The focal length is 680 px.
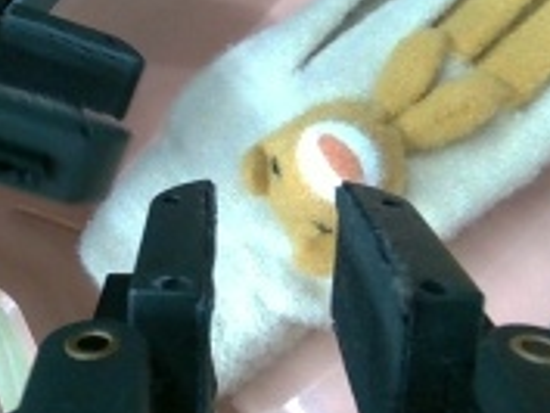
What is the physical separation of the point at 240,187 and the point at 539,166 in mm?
83

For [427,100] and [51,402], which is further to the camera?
[427,100]

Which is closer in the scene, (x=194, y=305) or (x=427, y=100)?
(x=194, y=305)

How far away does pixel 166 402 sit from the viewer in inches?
2.97

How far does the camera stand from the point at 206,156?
216 mm

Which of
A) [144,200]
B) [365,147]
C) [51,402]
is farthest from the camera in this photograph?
[144,200]

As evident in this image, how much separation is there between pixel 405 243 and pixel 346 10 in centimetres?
14.6

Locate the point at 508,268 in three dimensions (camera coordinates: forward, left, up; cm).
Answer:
(20.9, -6.9, -1.8)

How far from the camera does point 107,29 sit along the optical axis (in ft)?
0.808

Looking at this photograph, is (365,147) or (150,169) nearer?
(365,147)

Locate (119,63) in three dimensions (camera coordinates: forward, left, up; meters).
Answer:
(0.185, 0.044, 0.040)

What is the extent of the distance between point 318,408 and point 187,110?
0.352 feet

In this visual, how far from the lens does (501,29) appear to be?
0.199 m

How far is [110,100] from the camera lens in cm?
19.4

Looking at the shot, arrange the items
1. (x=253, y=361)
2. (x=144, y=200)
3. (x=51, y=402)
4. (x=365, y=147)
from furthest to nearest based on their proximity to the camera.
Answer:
(x=144, y=200)
(x=253, y=361)
(x=365, y=147)
(x=51, y=402)

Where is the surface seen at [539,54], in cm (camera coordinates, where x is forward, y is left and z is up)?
(19.3, -7.2, 4.2)

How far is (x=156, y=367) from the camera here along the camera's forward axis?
74 millimetres

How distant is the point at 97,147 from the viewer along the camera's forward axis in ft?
0.520

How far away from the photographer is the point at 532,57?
0.632 ft

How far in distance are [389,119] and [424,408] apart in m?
0.123

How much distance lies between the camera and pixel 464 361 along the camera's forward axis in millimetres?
78

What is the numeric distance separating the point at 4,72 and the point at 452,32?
130 mm

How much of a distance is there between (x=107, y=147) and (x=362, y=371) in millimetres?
93
